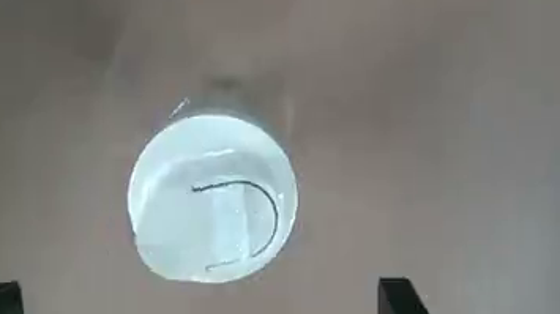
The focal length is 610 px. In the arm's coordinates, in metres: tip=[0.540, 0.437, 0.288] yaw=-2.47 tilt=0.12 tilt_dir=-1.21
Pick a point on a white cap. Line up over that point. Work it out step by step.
White cap: at (209, 213)
Spot straight below the gripper: (208, 254)
Error right in the picture ≈ 0.001 m
Error up in the picture ≈ 0.012 m
Picture right, in the arm's axes = (cos(yaw), sin(yaw)) = (cos(-2.47), sin(-2.47)) = (-0.783, -0.622)
Picture up, in the arm's axes = (-sin(yaw), cos(yaw)) = (0.622, -0.783)
Move = error right × picture right + error up × picture up = 0.001 × (-0.783, -0.622) + 0.012 × (0.622, -0.783) = (0.007, -0.010) m
New position = tip + move = (0.540, 0.437) + (0.007, -0.010) = (0.547, 0.427) m
Length of the move = √(0.007² + (-0.010)²) = 0.012 m
Lined up before the move (within 0.02 m)? 0.012 < 0.02, so yes
